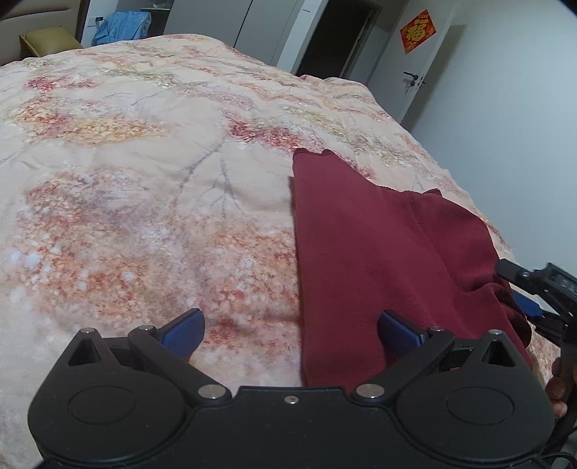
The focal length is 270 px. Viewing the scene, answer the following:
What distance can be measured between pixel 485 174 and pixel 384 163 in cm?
150.6

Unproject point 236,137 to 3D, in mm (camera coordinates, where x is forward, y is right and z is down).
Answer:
(354, -80, -158)

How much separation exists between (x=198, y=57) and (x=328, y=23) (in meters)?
3.40

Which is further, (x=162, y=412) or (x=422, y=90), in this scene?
(x=422, y=90)

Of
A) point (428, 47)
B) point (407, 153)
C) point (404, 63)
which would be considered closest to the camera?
point (407, 153)

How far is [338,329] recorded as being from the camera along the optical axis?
0.462 feet

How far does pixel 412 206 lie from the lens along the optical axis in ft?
0.89

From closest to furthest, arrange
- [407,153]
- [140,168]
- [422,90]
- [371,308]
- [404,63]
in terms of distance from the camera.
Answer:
[371,308], [140,168], [407,153], [404,63], [422,90]

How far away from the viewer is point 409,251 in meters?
0.21

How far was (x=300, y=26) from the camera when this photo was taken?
201.5cm

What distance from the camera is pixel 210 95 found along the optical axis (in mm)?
451

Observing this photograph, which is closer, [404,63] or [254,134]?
[254,134]

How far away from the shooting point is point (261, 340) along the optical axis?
0.475 feet

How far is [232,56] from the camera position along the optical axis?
3.966ft

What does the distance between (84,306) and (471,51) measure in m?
2.79

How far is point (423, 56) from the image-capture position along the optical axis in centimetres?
163.9

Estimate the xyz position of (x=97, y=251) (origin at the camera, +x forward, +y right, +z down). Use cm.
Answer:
(13.8, -12.4, 0.2)

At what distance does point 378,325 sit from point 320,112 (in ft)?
2.03

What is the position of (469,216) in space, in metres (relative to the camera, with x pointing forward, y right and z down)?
(0.262, 0.204, -0.038)

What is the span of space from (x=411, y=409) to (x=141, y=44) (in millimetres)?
1550

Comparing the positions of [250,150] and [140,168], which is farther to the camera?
[250,150]

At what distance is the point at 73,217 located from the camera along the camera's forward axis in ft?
0.48

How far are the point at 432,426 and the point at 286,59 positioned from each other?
296.9 centimetres
